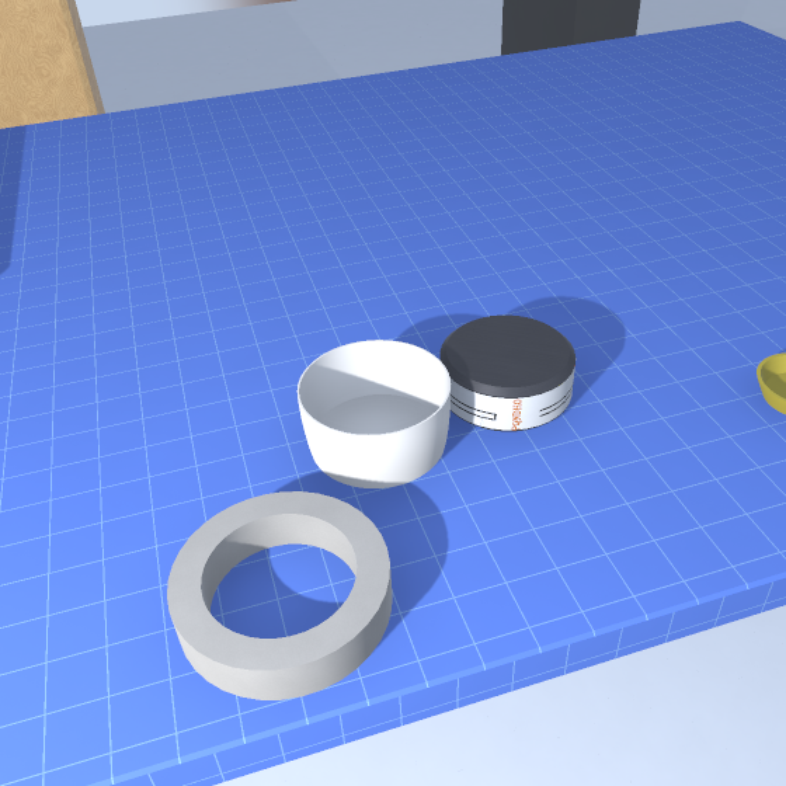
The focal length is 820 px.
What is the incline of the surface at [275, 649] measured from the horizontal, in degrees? 0 degrees
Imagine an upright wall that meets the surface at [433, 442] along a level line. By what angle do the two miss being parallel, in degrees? 4 degrees
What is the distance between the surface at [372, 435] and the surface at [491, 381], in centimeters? 8.9 centimetres
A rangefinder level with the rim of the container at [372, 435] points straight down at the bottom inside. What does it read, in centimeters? 4.1 centimetres
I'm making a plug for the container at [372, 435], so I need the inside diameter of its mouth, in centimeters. 8.7 centimetres
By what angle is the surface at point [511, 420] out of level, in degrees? 90 degrees
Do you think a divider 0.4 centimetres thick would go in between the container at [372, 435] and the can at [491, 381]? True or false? True
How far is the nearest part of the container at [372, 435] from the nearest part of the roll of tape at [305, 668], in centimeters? 2.9 centimetres
